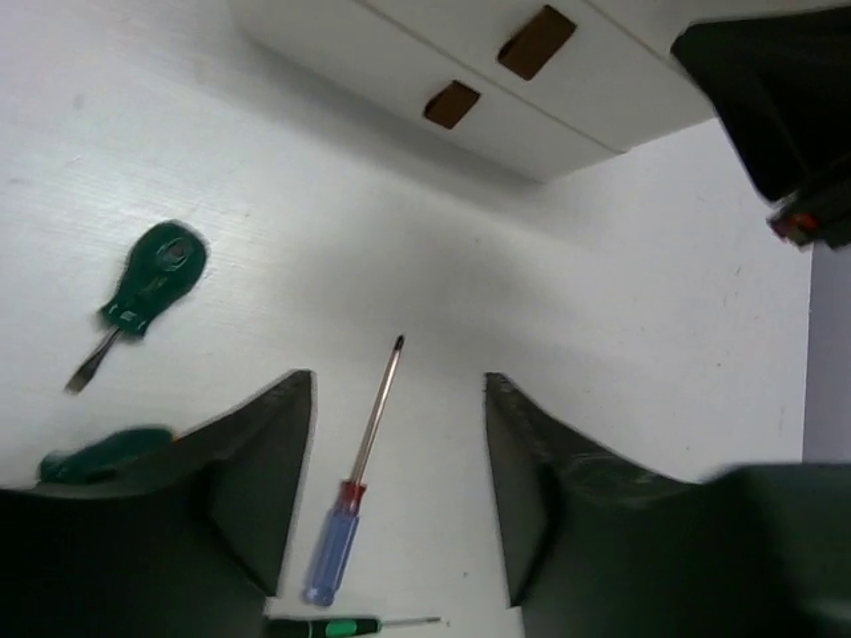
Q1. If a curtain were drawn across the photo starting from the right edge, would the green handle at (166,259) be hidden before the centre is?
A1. No.

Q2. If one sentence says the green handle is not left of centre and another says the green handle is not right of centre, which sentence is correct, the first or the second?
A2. The second.

